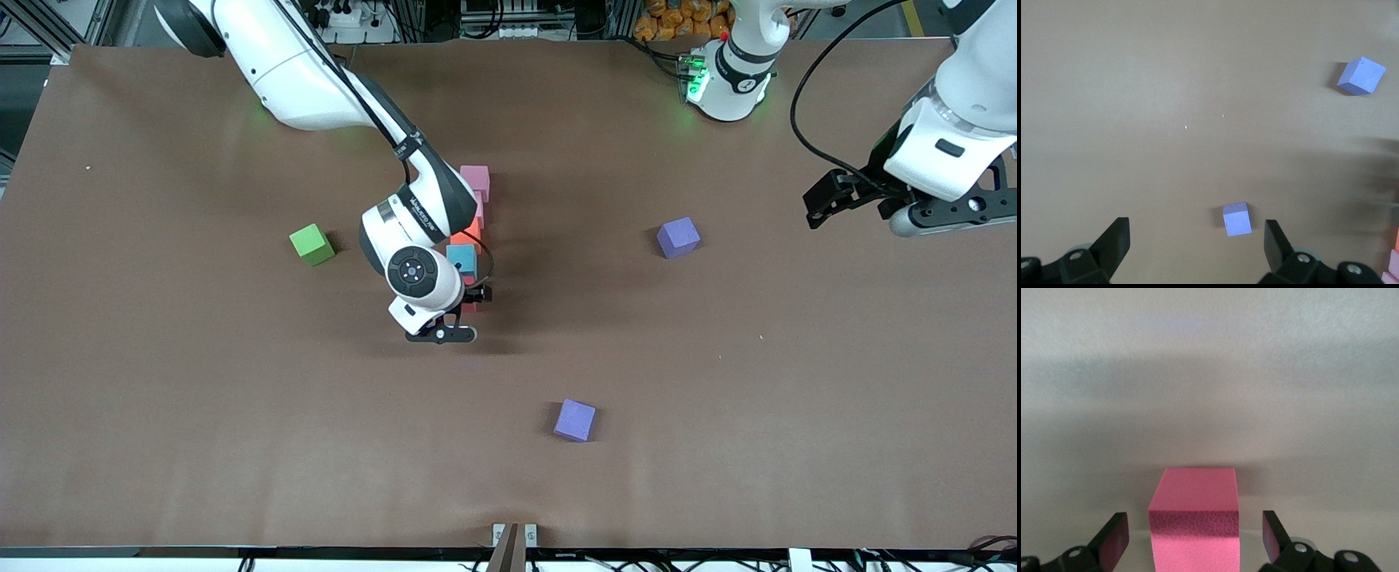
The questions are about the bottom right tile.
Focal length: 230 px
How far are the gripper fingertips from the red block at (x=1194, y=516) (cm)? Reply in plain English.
Straight-line range from the fingertips to the red block at (x=1194, y=516): 2.6 cm.
